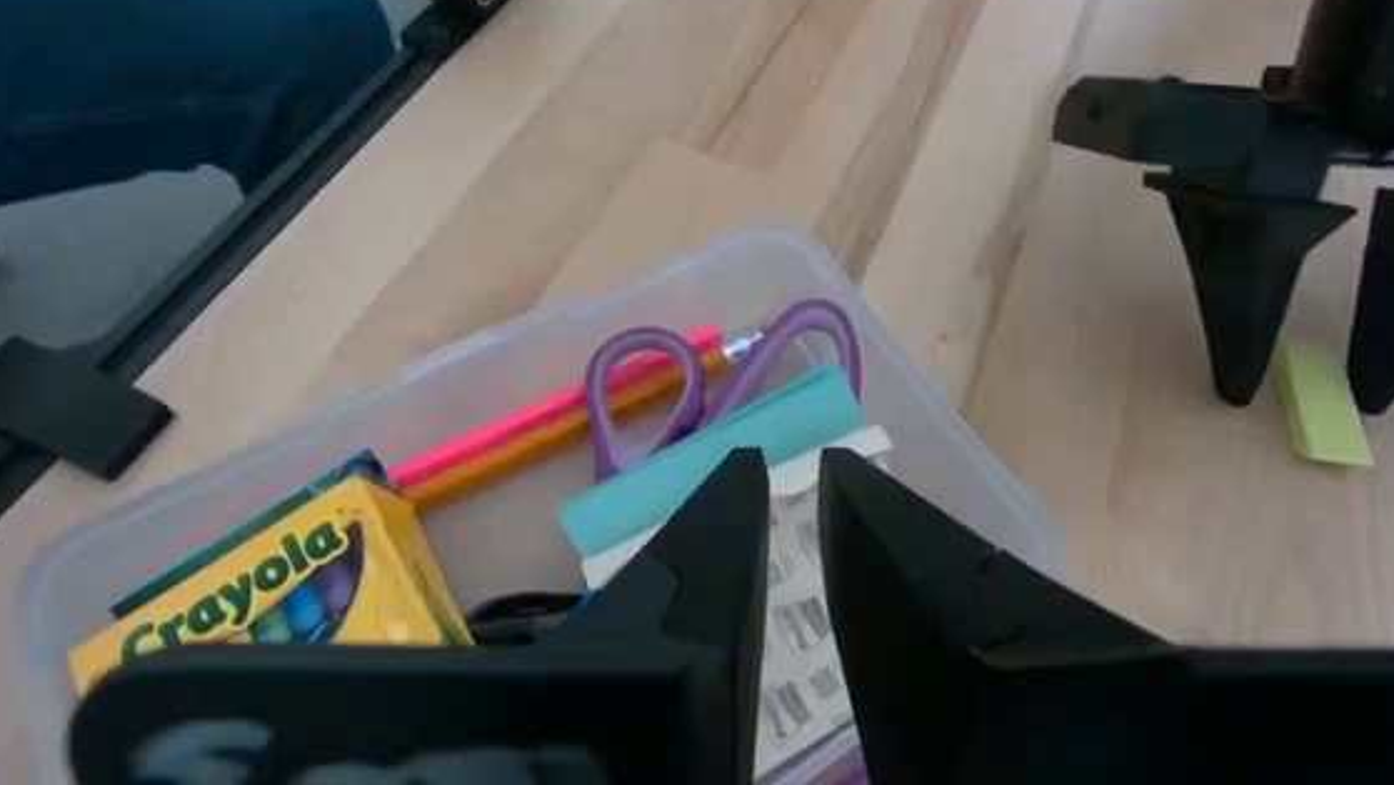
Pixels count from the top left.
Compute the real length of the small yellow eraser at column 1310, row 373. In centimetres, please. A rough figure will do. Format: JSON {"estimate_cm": 4}
